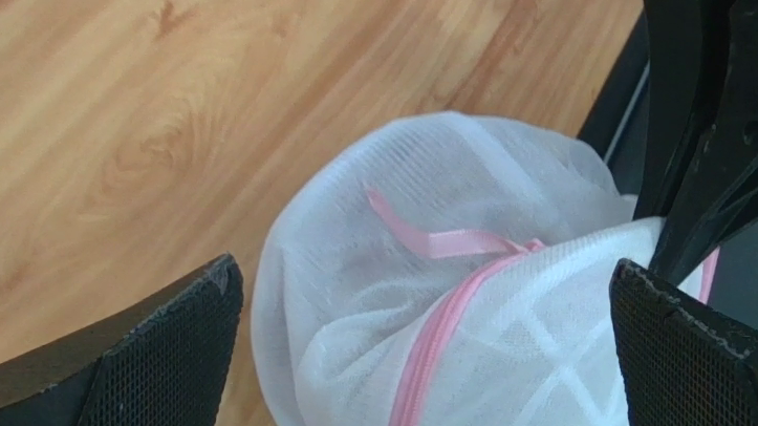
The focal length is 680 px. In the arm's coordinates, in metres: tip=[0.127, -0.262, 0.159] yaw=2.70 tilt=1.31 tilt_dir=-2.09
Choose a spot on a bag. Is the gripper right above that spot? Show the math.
Bag: at (456, 324)
Spot straight below the gripper: (351, 345)
Error right in the picture ≈ 0.025 m
Error up in the picture ≈ 0.002 m
Picture right, in the arm's axes = (cos(yaw), sin(yaw)) = (cos(2.70), sin(2.70)) = (-0.904, 0.427)
Picture up, in the arm's axes = (-sin(yaw), cos(yaw)) = (-0.427, -0.904)
Move = error right × picture right + error up × picture up = 0.025 × (-0.904, 0.427) + 0.002 × (-0.427, -0.904) = (-0.023, 0.009) m
Target = tip + move = (0.127, -0.262) + (-0.023, 0.009) = (0.104, -0.253) m
Distance to move = √((-0.023)² + 0.009²) = 0.025 m
Lined up (within 0.02 m)? 0.025 ≥ 0.02, so no
